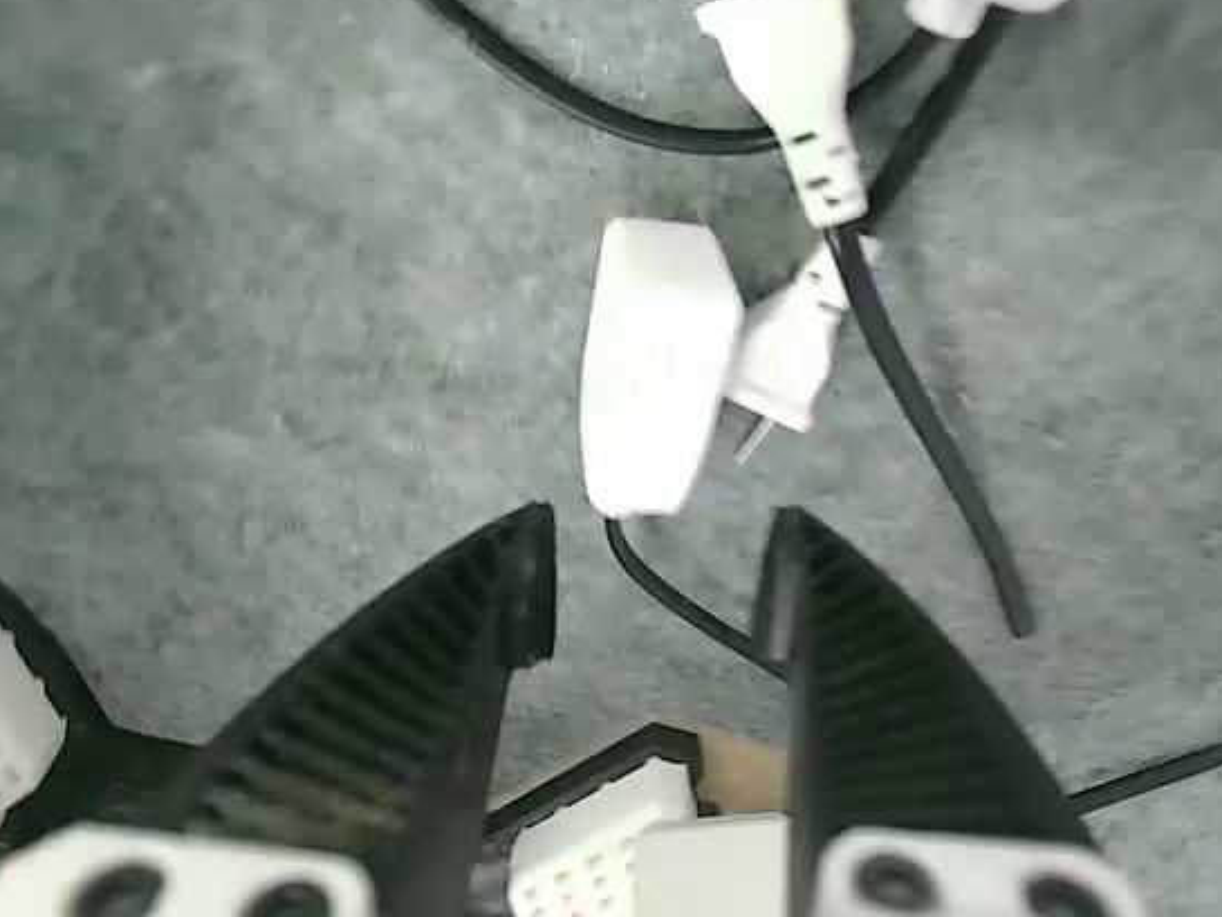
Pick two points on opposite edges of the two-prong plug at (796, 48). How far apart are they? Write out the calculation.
Actual size ~ 2.0 cm
Edges: (722, 53), (852, 45)
Size in pixels = sqrt((852 - 722)**2 + (53 - 45)**2) = 130 px
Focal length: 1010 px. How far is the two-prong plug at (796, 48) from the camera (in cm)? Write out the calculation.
Distance = focal length * actual size / size in pixels = 1010 * 2.0 / 130 = 15.5 cm
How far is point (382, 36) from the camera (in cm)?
16.9
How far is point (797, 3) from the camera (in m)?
0.15
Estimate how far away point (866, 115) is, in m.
0.18
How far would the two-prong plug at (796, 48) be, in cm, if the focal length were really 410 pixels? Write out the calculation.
Distance = focal length * actual size / size in pixels = 410 * 2.0 / 130 = 6.3 cm
